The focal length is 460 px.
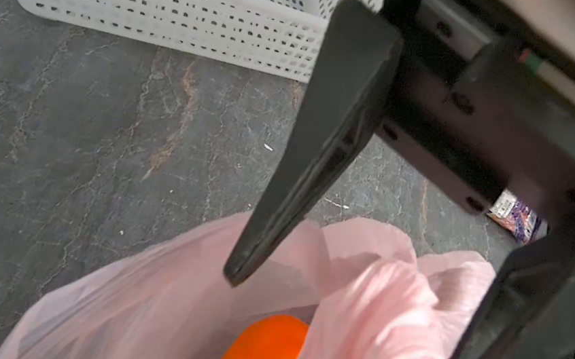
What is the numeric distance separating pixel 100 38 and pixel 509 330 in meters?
0.41

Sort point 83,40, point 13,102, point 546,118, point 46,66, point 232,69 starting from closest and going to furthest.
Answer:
point 546,118, point 13,102, point 46,66, point 83,40, point 232,69

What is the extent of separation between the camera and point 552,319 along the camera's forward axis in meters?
0.11

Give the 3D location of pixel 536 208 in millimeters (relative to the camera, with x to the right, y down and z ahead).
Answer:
(78, 8, 134)

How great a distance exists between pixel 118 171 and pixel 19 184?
0.06 m

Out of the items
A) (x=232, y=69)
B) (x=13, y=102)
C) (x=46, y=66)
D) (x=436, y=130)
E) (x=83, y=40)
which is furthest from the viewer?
(x=232, y=69)

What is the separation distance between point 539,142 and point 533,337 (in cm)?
4.6

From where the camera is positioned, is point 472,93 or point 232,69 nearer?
point 472,93

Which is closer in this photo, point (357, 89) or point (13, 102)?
point (357, 89)

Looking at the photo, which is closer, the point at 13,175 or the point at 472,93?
the point at 472,93

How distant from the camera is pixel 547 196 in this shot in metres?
0.12

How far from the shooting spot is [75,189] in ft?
1.15

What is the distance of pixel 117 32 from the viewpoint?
0.42 metres

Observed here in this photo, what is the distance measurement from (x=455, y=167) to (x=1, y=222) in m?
0.29

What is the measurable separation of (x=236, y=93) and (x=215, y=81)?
0.02 metres

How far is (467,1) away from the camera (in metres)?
0.12

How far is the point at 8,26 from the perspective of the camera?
0.40m

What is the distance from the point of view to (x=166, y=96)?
420mm

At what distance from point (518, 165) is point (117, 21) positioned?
1.214 feet

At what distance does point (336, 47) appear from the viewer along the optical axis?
0.12 metres

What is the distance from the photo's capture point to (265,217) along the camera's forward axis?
12.6 centimetres

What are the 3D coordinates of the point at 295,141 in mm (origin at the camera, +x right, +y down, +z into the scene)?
(3, -10, 124)

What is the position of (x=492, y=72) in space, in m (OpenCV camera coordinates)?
(0.055, -0.027, 0.113)
